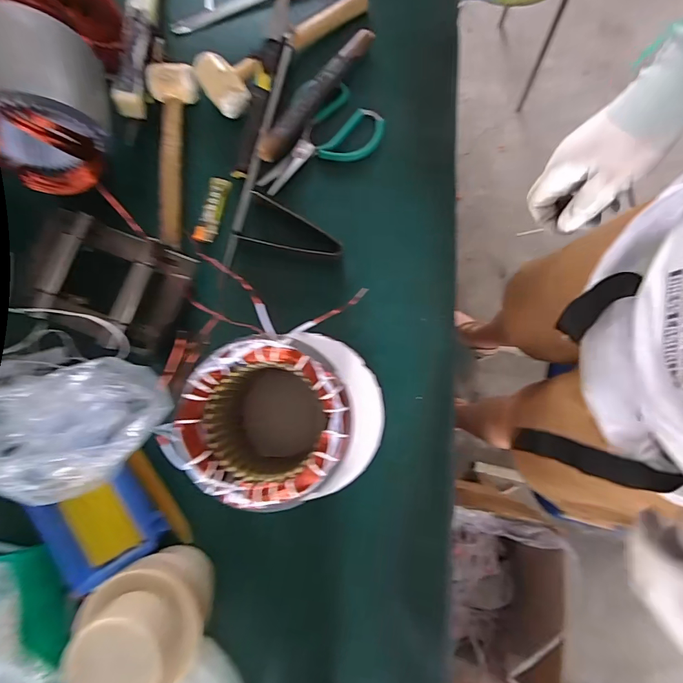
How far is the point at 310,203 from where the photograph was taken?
0.552 metres

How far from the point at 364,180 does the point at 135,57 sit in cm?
32.9

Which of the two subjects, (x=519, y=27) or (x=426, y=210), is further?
(x=519, y=27)

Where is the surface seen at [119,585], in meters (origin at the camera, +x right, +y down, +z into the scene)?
(-0.208, 0.228, 0.385)

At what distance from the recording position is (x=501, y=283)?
4.300 ft

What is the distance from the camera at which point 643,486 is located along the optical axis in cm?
34.9

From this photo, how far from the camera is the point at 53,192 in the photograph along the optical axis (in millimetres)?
514

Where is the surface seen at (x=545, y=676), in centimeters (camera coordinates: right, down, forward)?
(37.1, 60.7, 74.6)

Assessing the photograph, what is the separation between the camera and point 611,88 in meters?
1.472

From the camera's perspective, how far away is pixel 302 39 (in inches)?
22.52

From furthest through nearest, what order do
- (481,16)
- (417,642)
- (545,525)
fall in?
(481,16)
(545,525)
(417,642)

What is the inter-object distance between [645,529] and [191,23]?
795mm

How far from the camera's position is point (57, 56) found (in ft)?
1.492

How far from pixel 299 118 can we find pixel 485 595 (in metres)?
1.071

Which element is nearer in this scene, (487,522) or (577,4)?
(487,522)

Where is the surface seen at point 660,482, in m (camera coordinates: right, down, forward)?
(0.260, 0.115, 0.334)

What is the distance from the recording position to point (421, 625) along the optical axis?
1.743ft

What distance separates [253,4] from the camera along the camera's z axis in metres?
0.601

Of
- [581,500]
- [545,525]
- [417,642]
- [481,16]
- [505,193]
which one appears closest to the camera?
[417,642]

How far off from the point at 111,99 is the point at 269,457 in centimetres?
48.4

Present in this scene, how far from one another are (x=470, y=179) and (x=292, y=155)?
1.066 meters

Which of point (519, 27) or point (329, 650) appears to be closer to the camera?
point (329, 650)

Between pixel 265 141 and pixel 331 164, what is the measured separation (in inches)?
3.57
